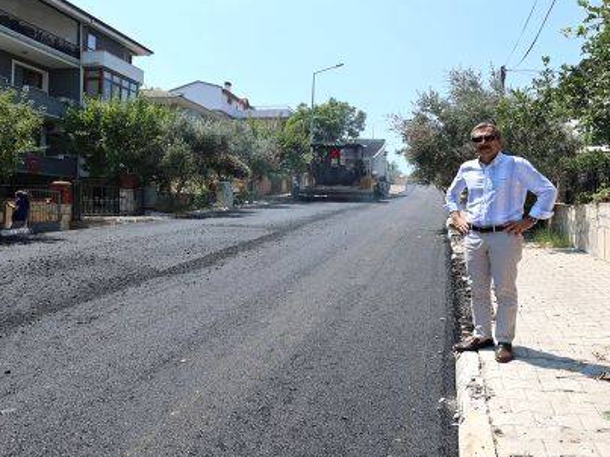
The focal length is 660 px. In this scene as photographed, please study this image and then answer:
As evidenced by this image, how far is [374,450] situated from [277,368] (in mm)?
1525

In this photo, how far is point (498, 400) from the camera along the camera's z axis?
3.94m

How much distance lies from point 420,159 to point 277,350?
13.3m

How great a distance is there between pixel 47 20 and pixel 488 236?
33.6 meters

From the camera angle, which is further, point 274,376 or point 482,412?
point 274,376

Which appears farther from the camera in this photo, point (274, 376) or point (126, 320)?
point (126, 320)

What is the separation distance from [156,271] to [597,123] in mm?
6795

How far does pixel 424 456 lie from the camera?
3.36m

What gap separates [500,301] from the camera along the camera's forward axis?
4816 mm

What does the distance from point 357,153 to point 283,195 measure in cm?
1159

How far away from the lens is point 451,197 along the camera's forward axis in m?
5.23

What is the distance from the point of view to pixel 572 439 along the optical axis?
3.31 meters

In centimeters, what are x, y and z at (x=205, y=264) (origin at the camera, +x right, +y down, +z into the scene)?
(-150, 53, 1007)

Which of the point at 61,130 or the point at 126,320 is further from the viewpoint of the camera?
the point at 61,130

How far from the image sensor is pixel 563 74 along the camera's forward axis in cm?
1161

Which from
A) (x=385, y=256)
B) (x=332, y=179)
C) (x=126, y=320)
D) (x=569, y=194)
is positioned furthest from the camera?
(x=332, y=179)

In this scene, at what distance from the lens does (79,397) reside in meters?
4.17

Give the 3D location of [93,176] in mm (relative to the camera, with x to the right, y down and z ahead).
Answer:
(-9067, -2245, 28775)

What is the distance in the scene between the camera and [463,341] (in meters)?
5.35

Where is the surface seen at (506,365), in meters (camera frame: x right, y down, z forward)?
(1.44, 0.98, 4.69)

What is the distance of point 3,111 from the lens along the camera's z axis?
1538 cm

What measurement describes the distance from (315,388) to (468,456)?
4.42ft

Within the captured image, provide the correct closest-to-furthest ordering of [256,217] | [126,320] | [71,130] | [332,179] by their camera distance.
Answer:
[126,320] → [256,217] → [71,130] → [332,179]
